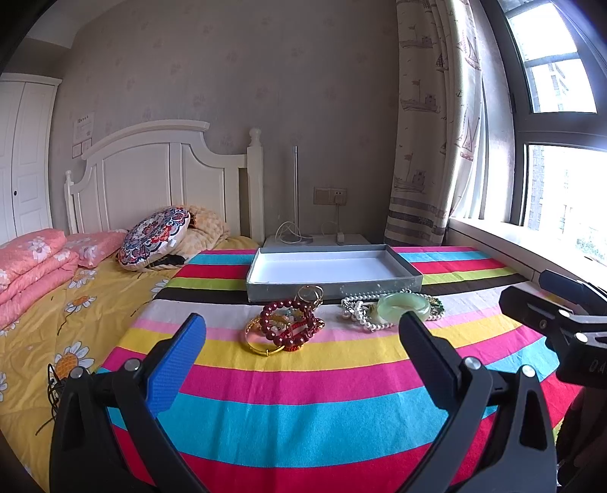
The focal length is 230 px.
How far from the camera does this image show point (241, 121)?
3.451 ft

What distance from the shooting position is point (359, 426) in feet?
0.517

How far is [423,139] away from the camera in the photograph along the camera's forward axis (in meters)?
0.818

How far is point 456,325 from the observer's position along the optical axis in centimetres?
27.7

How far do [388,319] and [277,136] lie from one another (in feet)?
3.512

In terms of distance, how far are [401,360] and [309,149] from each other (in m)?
1.095

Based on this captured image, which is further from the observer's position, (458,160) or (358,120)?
(358,120)

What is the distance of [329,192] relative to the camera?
3.916 feet

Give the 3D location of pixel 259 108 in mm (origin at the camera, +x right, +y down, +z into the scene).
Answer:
(-220, -725, 1035)

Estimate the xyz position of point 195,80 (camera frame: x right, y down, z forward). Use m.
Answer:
(-0.591, -0.935, 0.952)

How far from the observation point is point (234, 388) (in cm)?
19.9

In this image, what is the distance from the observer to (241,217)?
1.197 meters

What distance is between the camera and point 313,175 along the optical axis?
3.810 ft

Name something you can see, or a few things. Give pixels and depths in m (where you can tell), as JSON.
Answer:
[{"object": "pearl strand", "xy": [360, 317]}, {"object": "dark red bead bracelet", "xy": [290, 322]}, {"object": "white nightstand", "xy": [315, 240]}, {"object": "striped cloth", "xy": [304, 398], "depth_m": 0.190}, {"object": "pale green jade bangle", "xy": [404, 306]}, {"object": "yellow flowered sheet", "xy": [57, 322]}]

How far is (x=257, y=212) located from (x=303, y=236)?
270mm

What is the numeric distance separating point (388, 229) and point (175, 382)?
103.7 cm

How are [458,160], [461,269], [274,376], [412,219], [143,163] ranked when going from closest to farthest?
[274,376], [461,269], [458,160], [412,219], [143,163]

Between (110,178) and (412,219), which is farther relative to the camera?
(110,178)
